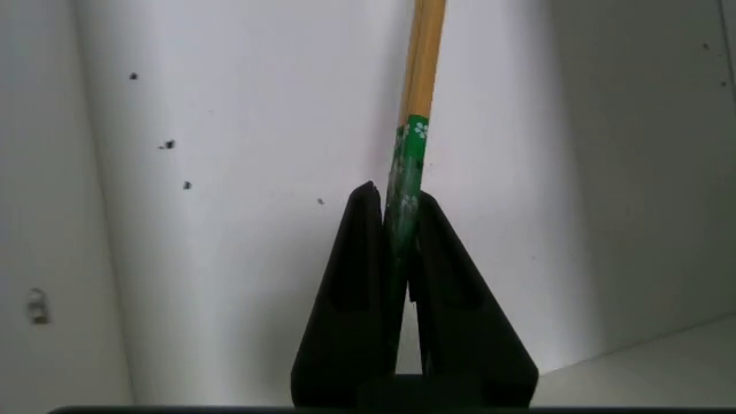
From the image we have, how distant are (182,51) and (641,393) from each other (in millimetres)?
292

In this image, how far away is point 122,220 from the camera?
0.559 ft

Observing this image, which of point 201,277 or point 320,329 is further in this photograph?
point 201,277

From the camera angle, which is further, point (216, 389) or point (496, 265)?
point (496, 265)

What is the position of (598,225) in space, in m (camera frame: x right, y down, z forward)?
(0.148, 0.011, 0.228)

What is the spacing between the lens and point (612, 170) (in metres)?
0.232

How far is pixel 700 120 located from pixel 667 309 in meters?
0.128

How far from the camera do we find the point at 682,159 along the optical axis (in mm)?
240

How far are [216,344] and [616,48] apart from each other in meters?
0.294

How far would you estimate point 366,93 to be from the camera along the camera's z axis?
20.2 centimetres

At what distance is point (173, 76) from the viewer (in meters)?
0.181

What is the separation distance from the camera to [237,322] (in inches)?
7.16

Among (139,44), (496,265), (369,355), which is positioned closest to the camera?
(369,355)

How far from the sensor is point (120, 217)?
170 mm

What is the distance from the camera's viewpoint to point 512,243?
0.708ft

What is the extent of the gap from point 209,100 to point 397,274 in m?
0.140

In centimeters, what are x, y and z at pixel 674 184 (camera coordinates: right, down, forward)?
(20.6, -1.5, 23.9)
